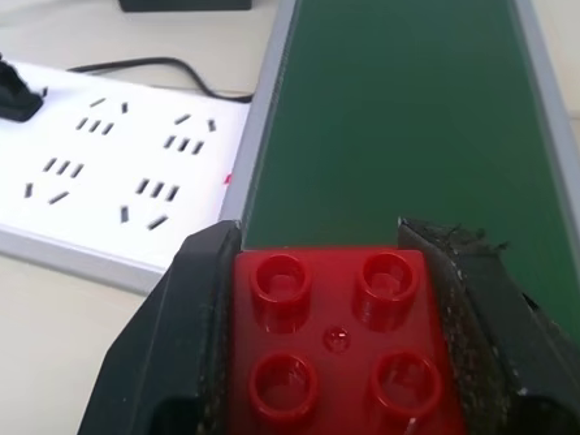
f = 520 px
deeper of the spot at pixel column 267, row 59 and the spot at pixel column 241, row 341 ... the spot at pixel column 267, row 59
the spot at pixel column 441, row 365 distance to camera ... 7.4 cm
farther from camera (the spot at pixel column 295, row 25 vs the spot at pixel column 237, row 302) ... the spot at pixel column 295, row 25
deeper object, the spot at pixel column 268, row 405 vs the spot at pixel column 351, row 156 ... the spot at pixel column 351, row 156
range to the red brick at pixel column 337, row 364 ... 7.4 cm
